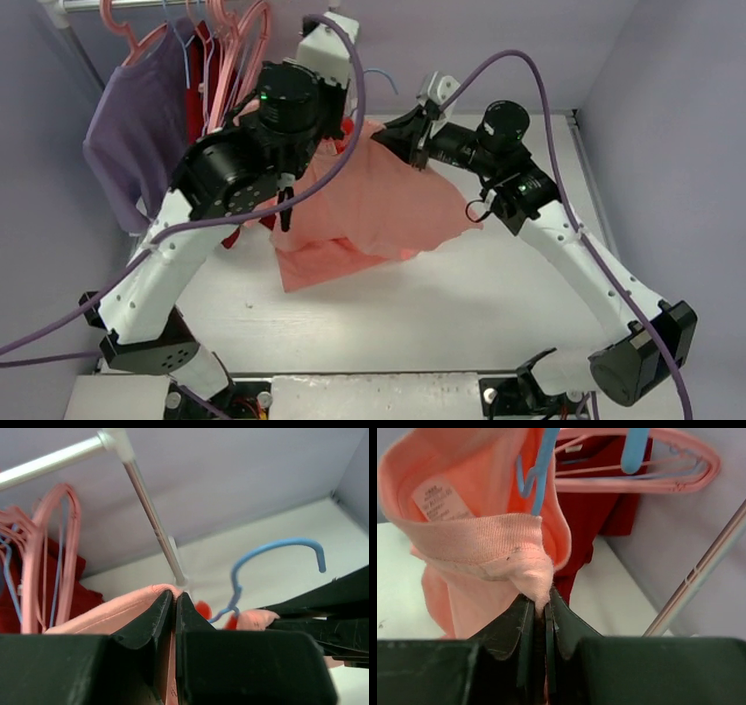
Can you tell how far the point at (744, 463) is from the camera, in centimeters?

50.9

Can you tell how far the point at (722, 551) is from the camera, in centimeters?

35.9

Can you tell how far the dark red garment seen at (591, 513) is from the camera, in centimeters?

66.2

